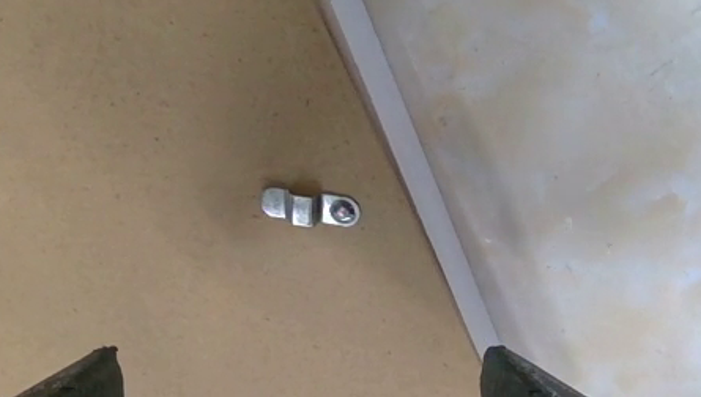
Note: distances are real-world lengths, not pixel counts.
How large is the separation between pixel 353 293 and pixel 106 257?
0.068 metres

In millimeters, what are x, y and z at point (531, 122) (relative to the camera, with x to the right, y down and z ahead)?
(41, -17, 159)

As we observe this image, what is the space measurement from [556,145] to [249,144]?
7.0 centimetres

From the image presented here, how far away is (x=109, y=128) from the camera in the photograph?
6.34 inches

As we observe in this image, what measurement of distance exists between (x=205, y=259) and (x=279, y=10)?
6.6 centimetres

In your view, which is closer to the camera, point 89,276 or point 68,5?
point 68,5

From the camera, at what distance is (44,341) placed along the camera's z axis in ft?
0.660

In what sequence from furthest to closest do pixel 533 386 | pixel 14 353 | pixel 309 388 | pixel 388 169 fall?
pixel 14 353, pixel 309 388, pixel 388 169, pixel 533 386

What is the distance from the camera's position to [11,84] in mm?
163

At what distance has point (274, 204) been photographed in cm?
15.7

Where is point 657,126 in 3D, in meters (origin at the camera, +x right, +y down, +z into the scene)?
(0.067, -0.015, 0.153)

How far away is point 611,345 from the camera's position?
0.592ft

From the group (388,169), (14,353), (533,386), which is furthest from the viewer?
(14,353)

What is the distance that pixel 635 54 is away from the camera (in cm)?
14.7

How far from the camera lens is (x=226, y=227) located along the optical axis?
16.5cm

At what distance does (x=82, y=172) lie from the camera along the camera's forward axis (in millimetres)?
169

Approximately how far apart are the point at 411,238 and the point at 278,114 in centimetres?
4.0

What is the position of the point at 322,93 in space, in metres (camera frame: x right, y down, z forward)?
(-0.006, -0.021, 0.143)

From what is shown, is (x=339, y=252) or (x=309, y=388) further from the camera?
(x=309, y=388)

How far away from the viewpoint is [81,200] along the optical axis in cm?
17.3

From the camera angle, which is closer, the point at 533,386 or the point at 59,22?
the point at 533,386

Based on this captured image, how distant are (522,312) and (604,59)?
69 millimetres

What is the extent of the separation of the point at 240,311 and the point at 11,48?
8.3 cm
